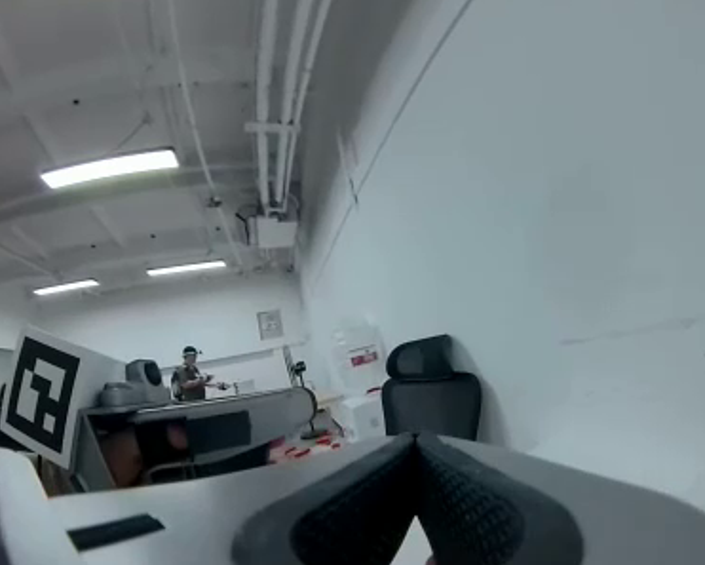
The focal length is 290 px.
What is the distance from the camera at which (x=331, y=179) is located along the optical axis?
2.421 metres

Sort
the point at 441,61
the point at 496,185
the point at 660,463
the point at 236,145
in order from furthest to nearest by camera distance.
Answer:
the point at 236,145
the point at 441,61
the point at 496,185
the point at 660,463

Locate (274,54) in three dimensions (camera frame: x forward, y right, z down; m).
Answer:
(1.541, -0.541, -1.384)

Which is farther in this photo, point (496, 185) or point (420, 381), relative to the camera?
point (420, 381)

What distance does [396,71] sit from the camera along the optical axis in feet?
3.922

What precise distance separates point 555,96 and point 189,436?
0.832 m

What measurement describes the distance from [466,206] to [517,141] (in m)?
0.274

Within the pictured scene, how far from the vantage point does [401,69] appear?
114.7 centimetres

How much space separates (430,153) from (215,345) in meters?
5.449

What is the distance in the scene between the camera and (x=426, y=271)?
1.154 m

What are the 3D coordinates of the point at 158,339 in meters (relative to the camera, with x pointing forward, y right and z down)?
(5.111, -3.682, 1.021)

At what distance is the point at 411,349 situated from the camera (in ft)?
3.735

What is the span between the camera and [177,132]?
8.774ft

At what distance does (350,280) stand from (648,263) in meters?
1.986

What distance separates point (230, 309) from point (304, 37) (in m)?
5.001

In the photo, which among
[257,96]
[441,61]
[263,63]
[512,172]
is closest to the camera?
[512,172]

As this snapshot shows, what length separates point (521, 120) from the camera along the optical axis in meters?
0.603

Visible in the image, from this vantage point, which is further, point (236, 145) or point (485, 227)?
point (236, 145)

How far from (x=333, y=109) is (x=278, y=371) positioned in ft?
15.278

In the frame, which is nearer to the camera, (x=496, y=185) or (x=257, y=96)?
(x=496, y=185)

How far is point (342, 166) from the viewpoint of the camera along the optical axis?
2.093m

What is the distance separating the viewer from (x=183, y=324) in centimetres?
527.4

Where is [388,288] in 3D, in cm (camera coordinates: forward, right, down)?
(155.7, 19.3, 3.1)
